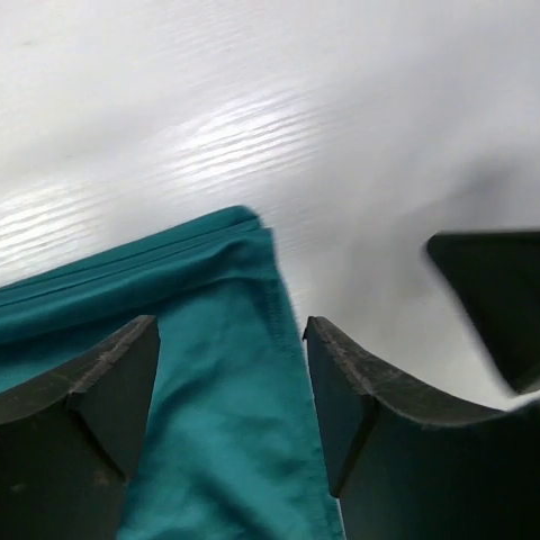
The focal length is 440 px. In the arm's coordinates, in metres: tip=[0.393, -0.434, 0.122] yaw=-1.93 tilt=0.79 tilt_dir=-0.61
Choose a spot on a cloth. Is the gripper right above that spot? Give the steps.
Cloth: at (232, 466)
Spot straight below the gripper: (197, 284)
Error right in the picture ≈ 0.021 m
Error up in the picture ≈ -0.119 m
Picture right, in the arm's axes = (cos(yaw), sin(yaw)) = (cos(-1.93), sin(-1.93)) = (-0.352, -0.936)
Picture up, in the arm's axes = (-sin(yaw), cos(yaw)) = (0.936, -0.352)
Move = error right × picture right + error up × picture up = 0.021 × (-0.352, -0.936) + (-0.119) × (0.936, -0.352) = (-0.119, 0.022) m
Goal = tip + move = (0.393, -0.434) + (-0.119, 0.022) = (0.274, -0.412) m
Distance to move = √((-0.119)² + 0.022²) = 0.121 m
Lined up (within 0.02 m)? 0.121 ≥ 0.02, so no
